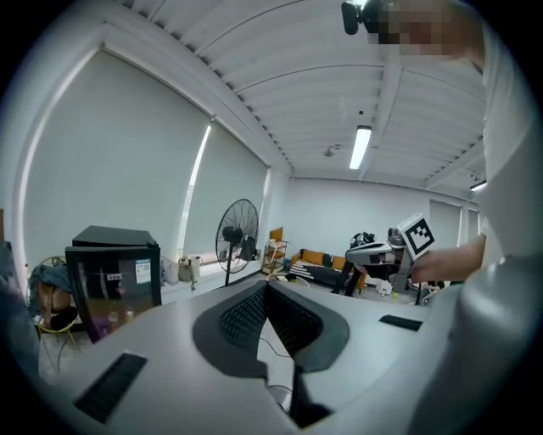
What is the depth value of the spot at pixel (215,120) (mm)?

1536mm

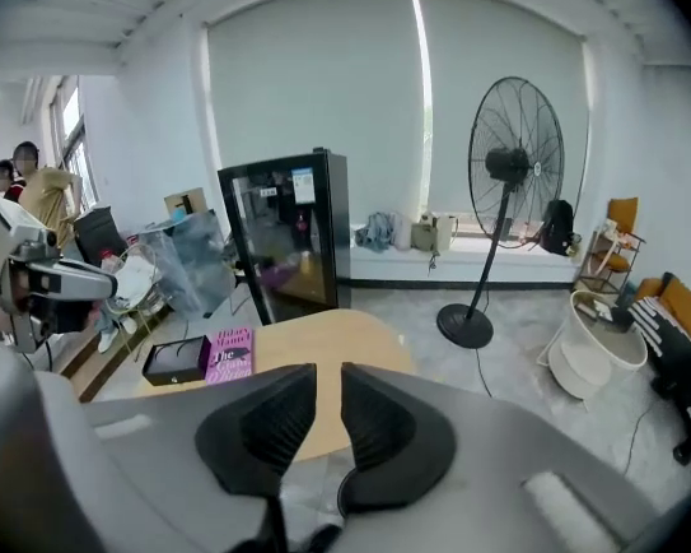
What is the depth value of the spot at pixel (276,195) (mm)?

597mm

